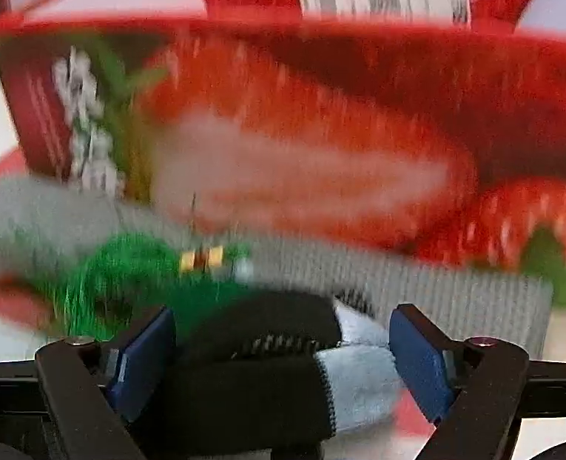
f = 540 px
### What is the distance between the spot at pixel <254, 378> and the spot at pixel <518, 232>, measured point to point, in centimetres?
14.3 centimetres

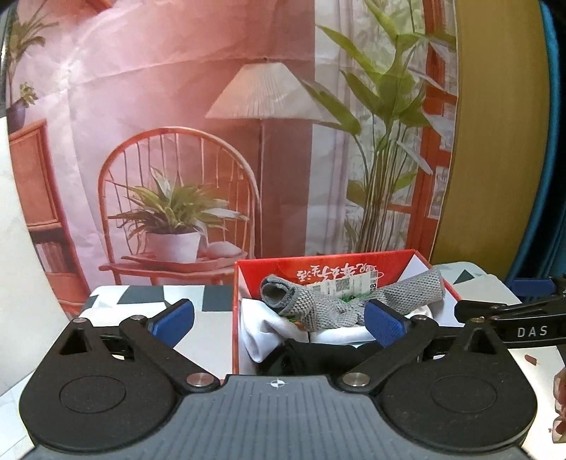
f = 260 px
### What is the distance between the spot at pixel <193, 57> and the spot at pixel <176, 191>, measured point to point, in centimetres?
30.4 centimetres

